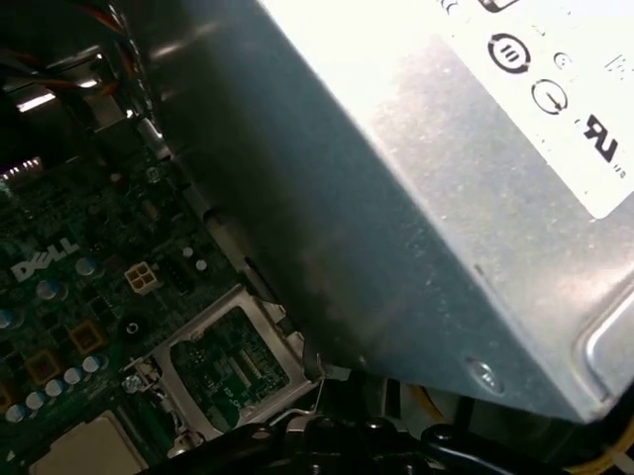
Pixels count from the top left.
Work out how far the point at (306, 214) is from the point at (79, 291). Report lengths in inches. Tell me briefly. Close to 5.2 inches.
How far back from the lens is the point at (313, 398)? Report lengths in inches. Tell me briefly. About 6.8 inches.
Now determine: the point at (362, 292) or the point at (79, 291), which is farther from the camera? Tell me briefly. The point at (79, 291), by depth.
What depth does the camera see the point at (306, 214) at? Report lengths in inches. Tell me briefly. Around 3.3 inches.
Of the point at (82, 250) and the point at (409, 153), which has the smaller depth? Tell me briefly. the point at (409, 153)
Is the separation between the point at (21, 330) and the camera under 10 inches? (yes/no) Yes.
